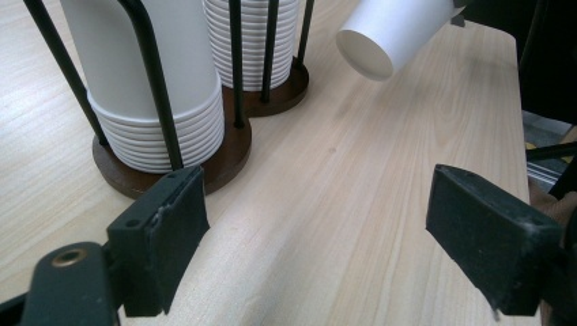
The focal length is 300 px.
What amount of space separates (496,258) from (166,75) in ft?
0.480

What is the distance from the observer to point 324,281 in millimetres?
165

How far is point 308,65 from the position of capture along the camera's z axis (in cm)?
31.7

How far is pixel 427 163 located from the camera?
23.8 centimetres

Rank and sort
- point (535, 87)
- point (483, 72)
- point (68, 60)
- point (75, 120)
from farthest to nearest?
point (535, 87) > point (483, 72) > point (75, 120) > point (68, 60)

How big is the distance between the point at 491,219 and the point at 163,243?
0.256ft

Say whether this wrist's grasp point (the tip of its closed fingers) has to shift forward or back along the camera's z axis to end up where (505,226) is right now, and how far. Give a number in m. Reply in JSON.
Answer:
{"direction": "back", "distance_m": 0.048}

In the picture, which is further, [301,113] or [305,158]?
[301,113]

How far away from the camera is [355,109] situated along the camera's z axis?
275 mm

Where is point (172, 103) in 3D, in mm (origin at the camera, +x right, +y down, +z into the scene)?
(-61, -31, 153)

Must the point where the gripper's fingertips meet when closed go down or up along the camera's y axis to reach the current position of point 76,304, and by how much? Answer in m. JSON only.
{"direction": "down", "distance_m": 0.016}

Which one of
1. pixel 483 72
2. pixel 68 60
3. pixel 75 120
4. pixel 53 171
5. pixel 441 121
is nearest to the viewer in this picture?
pixel 68 60

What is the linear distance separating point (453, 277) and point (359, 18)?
183 mm

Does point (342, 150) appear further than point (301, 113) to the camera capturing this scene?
No

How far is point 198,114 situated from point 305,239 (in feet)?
0.320

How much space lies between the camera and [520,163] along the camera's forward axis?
25.2 centimetres

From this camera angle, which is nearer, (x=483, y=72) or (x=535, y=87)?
(x=483, y=72)

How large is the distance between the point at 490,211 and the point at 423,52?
36.1 centimetres

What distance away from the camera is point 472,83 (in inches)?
13.12

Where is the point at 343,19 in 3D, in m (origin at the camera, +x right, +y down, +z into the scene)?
(0.076, -0.200, 0.409)

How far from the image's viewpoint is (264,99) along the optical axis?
0.800 ft

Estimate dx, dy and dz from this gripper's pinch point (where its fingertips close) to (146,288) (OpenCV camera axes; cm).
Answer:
(-4.2, 2.1, -4.6)

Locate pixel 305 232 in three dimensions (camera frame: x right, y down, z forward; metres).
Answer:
(0.010, 0.043, 0.184)

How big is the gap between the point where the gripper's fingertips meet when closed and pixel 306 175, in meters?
0.101

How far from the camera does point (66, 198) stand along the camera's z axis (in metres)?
0.180

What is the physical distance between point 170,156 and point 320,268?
0.105m

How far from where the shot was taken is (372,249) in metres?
0.182
